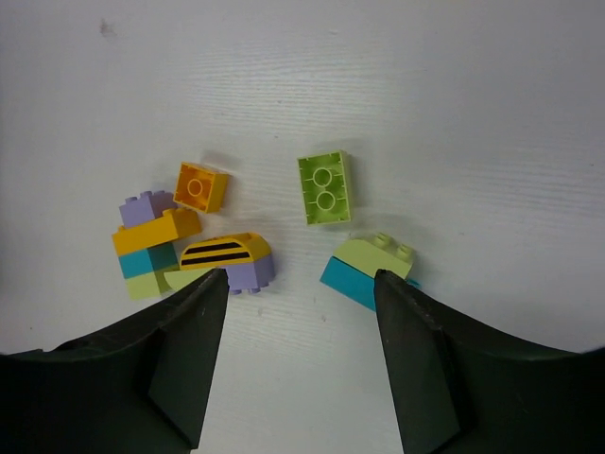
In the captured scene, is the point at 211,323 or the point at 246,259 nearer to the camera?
the point at 211,323

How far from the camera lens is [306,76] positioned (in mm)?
265

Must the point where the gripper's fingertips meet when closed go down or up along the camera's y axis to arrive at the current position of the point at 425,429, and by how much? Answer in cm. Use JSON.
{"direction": "down", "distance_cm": 2.7}

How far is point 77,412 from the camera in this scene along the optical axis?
57 millimetres

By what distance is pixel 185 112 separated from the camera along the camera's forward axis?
0.300m

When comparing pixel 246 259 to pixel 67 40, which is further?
pixel 67 40

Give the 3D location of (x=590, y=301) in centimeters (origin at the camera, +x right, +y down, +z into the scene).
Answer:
(17.8, 4.6, 22.5)

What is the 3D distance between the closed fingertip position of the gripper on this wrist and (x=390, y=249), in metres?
0.107

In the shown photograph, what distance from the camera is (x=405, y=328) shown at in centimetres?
10.3

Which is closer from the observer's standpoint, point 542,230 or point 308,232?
point 542,230

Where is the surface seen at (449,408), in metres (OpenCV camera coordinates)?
(0.029, 0.036, 0.072)

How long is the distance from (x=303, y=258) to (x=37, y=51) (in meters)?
0.317

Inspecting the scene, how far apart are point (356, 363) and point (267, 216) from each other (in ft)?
0.426

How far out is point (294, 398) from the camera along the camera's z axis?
0.978 ft

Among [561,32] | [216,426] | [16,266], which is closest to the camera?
[561,32]

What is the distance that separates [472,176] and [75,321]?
38.1 centimetres

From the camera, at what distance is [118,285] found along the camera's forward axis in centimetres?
34.4

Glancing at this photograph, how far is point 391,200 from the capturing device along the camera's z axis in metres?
0.256

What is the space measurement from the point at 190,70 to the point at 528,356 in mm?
301

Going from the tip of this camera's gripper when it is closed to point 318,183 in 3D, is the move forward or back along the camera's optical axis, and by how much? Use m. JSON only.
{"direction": "forward", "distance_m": 0.102}

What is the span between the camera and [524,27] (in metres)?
0.219

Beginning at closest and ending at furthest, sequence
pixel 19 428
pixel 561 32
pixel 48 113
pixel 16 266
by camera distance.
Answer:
pixel 19 428 → pixel 561 32 → pixel 48 113 → pixel 16 266

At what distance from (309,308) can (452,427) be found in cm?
21.7

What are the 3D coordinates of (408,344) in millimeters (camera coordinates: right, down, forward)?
(30, 32, 100)

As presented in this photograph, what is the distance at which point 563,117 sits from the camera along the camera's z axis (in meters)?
0.218

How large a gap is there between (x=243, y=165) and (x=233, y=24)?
10.6 cm

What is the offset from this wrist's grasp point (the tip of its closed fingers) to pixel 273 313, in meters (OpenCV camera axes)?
(-0.020, 0.049, 0.146)
